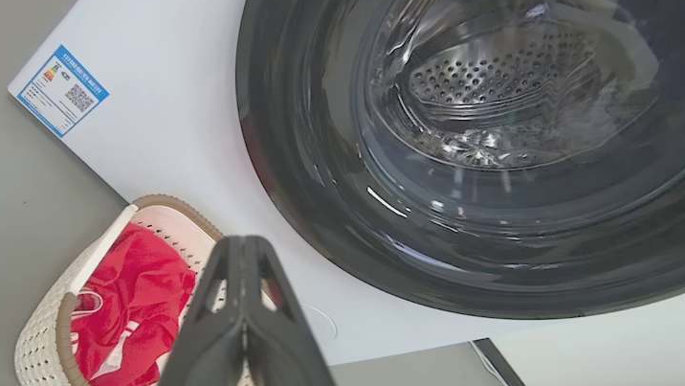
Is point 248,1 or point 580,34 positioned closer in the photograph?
point 248,1

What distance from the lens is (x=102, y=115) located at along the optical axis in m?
0.500

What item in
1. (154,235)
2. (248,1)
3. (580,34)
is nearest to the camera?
(248,1)

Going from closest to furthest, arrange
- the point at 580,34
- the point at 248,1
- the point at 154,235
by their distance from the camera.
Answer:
the point at 248,1
the point at 580,34
the point at 154,235

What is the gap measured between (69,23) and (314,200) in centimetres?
31.5

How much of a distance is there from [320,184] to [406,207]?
9.6 cm

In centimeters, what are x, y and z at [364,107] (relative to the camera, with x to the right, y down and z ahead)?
(1.9, -8.3, 46.8)

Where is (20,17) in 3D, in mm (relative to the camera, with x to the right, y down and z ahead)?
(-435, -240, 558)

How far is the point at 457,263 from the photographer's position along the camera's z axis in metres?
0.538

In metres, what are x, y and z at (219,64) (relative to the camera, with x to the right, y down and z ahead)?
(-0.118, -0.125, 0.438)

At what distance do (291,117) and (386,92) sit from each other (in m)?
0.098

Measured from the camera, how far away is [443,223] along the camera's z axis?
1.733 ft

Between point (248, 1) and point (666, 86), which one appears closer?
point (248, 1)

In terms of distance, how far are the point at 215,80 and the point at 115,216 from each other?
0.260 metres

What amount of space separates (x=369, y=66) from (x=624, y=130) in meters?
0.238

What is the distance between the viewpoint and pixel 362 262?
55.0 centimetres

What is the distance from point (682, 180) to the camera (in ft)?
1.480

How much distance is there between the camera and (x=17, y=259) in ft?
1.497

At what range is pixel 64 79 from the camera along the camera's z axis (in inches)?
18.66

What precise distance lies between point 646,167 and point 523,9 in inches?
7.24

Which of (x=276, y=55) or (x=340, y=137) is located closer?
(x=276, y=55)

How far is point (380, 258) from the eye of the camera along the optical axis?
0.544 meters

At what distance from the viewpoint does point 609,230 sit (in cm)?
48.7
